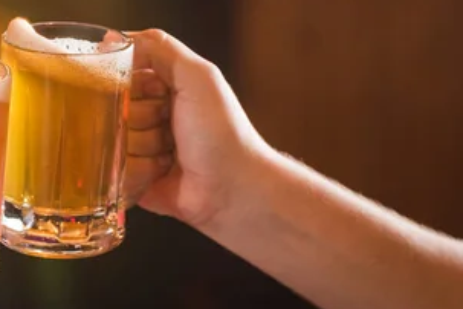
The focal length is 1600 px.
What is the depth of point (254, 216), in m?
1.167
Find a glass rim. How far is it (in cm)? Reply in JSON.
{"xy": [74, 25], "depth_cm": 108.3}
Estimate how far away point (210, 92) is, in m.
1.110
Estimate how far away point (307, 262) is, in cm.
116.8
